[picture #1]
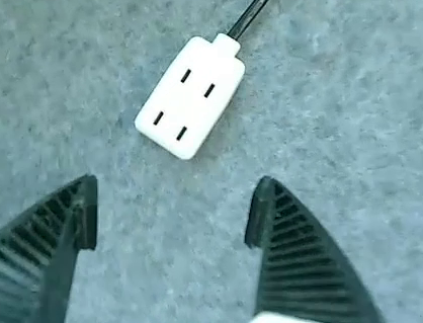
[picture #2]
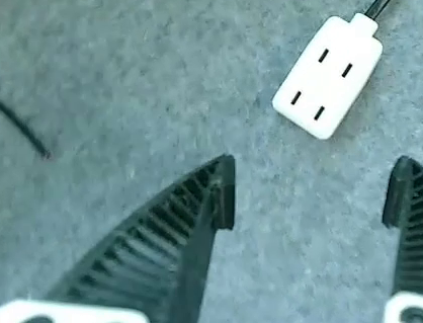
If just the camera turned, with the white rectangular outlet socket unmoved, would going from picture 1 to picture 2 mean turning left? yes
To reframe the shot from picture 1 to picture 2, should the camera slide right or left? left
